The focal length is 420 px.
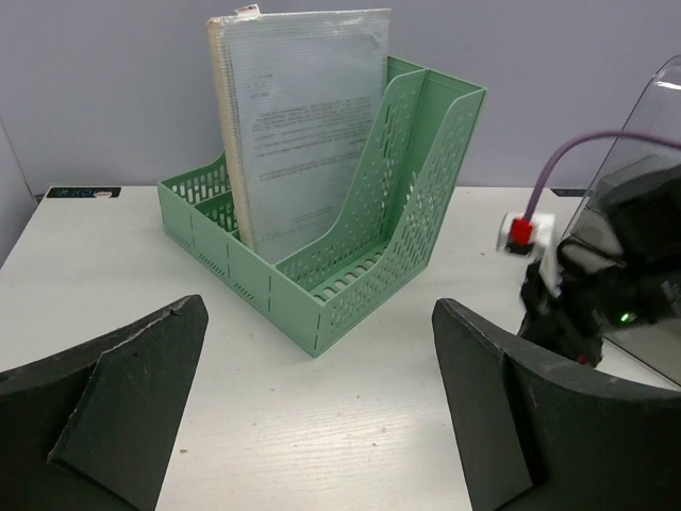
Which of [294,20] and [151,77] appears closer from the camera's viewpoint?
[294,20]

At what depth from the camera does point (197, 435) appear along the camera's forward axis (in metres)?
0.407

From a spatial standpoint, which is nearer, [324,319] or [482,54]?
[324,319]

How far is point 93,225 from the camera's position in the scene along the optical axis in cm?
63.5

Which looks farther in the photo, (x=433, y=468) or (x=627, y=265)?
(x=433, y=468)

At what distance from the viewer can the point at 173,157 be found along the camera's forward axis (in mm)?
717

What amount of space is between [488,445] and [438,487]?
13.83 inches

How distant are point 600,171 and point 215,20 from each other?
0.552 metres

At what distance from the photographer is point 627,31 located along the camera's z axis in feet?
2.391

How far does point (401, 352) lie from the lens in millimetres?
515

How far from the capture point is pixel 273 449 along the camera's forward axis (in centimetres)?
40.6

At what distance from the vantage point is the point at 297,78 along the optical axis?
475 millimetres

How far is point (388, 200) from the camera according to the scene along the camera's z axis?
61.7 centimetres

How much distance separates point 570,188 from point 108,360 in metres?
1.029

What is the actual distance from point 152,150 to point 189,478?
0.531 meters

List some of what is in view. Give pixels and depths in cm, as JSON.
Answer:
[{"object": "rack", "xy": [333, 232], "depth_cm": 54.3}]

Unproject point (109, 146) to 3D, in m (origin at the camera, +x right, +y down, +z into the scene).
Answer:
(-0.368, -0.186, 0.682)

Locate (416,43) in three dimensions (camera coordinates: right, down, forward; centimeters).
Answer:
(13.7, -35.2, 67.5)
